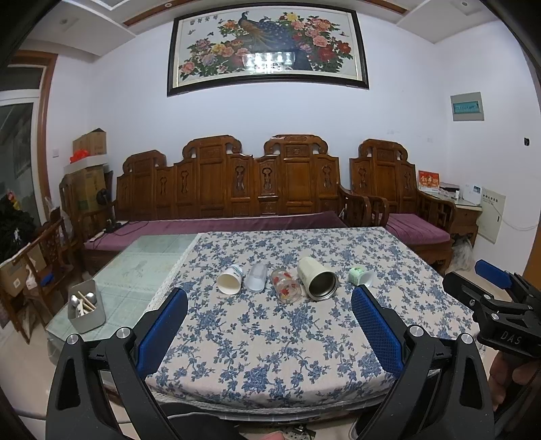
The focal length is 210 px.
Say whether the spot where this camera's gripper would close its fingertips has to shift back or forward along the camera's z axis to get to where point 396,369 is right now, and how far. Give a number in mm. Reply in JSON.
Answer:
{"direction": "back", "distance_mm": 73}

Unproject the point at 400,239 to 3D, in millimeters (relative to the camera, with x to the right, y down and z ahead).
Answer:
(811, 55, 1111)

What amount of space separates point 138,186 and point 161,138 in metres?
0.497

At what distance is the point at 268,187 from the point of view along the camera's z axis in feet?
5.427

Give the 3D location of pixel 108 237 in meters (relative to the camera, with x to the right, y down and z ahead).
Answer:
(-1.293, 0.055, 1.291)

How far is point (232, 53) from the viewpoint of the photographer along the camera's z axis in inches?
52.04

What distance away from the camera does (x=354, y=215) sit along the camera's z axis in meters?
1.280

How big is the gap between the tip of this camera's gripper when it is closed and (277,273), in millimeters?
466

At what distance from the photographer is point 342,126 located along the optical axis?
154.8 centimetres

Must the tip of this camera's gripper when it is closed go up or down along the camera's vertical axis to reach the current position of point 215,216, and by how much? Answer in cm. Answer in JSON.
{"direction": "up", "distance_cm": 14.6}

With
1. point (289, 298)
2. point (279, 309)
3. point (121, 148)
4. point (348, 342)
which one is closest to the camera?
point (348, 342)

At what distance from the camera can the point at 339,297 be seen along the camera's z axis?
55.0 centimetres

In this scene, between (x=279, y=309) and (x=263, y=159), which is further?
(x=263, y=159)

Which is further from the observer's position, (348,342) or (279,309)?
(279,309)

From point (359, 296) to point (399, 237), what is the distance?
1.259 metres

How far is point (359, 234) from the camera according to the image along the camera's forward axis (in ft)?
3.137

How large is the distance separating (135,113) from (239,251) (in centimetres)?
185.3

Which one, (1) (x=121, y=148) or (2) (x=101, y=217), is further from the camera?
(1) (x=121, y=148)

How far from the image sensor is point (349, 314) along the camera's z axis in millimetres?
480

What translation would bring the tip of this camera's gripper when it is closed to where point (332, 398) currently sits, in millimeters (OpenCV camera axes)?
(125, 302, 171)

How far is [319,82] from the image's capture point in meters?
1.426

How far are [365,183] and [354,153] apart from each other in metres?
0.285

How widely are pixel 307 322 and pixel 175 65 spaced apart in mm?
2189

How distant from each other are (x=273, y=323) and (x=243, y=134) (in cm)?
153.9

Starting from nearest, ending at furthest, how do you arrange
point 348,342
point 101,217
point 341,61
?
point 348,342 < point 341,61 < point 101,217

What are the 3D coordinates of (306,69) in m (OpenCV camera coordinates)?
(0.308, -1.383, 1.377)

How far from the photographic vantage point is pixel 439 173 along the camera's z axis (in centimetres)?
157.4
